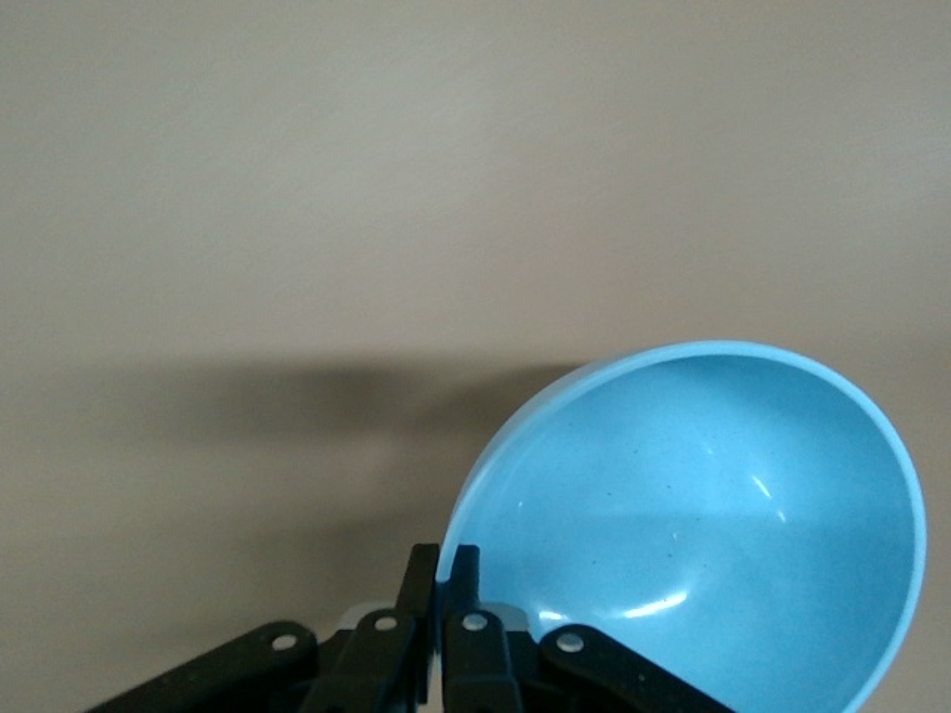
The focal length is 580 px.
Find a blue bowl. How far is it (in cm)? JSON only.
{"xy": [705, 501], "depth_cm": 18.3}
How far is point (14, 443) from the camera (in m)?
0.20
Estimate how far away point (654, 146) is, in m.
0.22
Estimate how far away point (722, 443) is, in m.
0.17
